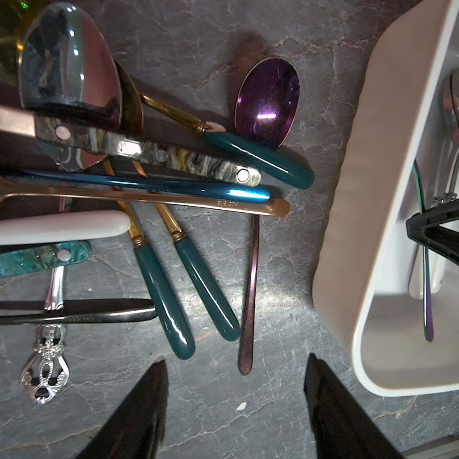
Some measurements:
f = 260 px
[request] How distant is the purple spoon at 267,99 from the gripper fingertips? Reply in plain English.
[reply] The gap between the jaw tips and the purple spoon at 267,99 is about 128 mm.
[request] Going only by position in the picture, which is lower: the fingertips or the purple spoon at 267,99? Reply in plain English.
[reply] In the picture, the fingertips appear lower than the purple spoon at 267,99.
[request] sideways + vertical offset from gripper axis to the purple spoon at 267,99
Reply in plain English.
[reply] The sideways and vertical offset from the gripper's axis to the purple spoon at 267,99 is 16 mm right and 83 mm up.
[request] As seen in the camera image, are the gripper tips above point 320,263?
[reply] No.
